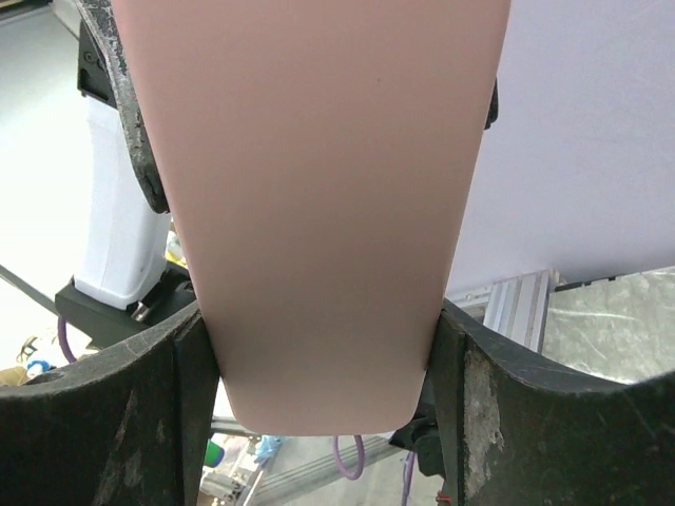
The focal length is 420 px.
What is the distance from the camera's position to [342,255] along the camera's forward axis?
3.90 inches

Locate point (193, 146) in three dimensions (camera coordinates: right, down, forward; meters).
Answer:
(-0.031, -0.021, 0.083)

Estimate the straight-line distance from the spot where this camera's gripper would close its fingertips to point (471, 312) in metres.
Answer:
0.559

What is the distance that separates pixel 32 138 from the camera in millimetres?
2243

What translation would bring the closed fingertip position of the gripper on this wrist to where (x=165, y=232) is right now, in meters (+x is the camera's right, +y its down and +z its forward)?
(-0.148, -0.032, 0.196)

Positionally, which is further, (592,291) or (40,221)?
(40,221)

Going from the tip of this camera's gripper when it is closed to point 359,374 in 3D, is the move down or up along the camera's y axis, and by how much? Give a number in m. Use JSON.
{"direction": "down", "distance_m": 0.021}

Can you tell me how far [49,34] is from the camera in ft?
8.257

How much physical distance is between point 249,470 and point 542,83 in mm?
773

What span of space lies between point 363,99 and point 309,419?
111mm

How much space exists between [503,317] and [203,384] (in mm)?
548

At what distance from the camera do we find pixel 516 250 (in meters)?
0.602

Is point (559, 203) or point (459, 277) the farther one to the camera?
point (459, 277)

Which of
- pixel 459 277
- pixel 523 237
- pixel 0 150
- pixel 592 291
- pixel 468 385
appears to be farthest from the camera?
pixel 0 150

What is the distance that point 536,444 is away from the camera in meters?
0.062

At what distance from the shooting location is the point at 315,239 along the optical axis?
0.317ft

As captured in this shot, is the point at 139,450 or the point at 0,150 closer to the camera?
the point at 139,450

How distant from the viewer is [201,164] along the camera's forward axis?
0.280 feet

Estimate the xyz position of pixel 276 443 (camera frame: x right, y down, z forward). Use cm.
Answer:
(-12.5, 35.1, 75.0)

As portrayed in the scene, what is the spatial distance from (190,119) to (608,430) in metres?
0.083

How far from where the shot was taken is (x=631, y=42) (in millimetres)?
373

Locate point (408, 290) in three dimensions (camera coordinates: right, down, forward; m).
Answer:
(0.016, 0.010, 0.107)

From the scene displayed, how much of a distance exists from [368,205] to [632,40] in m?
0.420

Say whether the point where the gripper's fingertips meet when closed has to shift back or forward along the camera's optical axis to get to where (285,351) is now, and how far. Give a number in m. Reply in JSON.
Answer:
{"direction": "back", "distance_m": 0.029}

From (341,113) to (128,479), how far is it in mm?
79

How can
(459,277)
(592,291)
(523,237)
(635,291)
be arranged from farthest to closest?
1. (459,277)
2. (523,237)
3. (592,291)
4. (635,291)

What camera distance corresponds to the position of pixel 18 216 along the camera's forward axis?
6.884 ft
